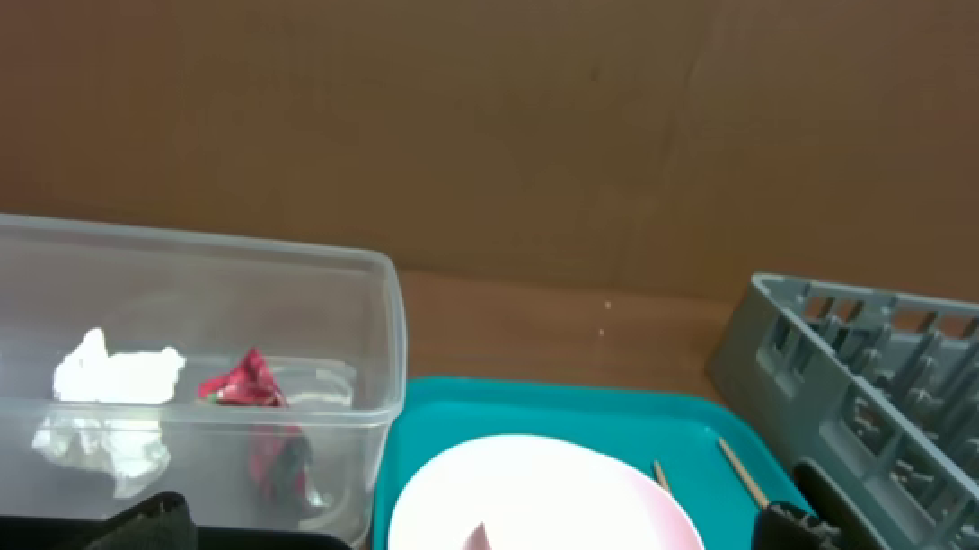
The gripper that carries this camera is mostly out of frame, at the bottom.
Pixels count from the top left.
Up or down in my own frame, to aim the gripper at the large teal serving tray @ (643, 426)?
down
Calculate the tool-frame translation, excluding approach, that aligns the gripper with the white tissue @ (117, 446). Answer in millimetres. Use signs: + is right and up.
(-168, -101)
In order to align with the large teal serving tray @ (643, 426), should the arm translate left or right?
right
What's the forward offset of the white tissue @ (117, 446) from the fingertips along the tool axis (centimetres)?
14.7
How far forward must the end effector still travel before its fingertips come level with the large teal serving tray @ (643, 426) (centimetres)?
31.7
